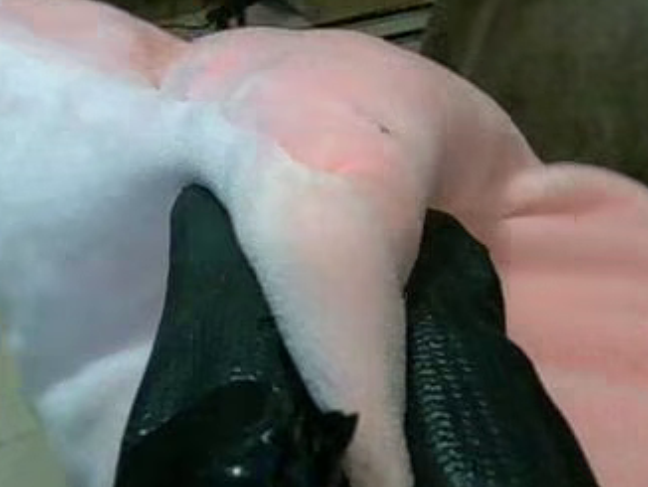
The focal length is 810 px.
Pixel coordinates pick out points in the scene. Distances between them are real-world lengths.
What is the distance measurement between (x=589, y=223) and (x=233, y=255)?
0.275 ft

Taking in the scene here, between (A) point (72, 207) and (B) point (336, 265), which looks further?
(A) point (72, 207)

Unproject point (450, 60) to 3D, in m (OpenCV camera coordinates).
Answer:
(0.103, -0.151, 0.665)

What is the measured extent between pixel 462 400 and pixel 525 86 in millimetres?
622

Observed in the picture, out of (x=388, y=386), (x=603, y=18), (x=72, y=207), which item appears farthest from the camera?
(x=603, y=18)

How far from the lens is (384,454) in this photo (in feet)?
0.202

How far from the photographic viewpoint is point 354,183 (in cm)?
6.9

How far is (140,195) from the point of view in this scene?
0.357 feet

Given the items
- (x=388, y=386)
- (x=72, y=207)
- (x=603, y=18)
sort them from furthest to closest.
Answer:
(x=603, y=18)
(x=72, y=207)
(x=388, y=386)

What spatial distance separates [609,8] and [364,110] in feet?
2.011

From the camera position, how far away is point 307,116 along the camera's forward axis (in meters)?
0.078

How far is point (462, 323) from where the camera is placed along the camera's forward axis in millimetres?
68

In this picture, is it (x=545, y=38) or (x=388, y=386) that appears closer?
(x=388, y=386)

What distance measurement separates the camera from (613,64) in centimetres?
64.2

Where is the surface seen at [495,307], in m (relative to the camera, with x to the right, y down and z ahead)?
(0.015, 0.005, 0.072)

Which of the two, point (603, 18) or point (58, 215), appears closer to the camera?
point (58, 215)

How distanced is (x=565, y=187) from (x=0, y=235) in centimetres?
9.4

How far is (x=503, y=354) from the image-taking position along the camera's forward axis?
2.65 inches

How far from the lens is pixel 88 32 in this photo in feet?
0.460

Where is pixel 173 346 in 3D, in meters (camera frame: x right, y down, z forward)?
(-0.012, 0.008, 0.064)

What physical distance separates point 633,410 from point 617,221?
0.038 meters

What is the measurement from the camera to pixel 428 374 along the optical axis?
0.214ft
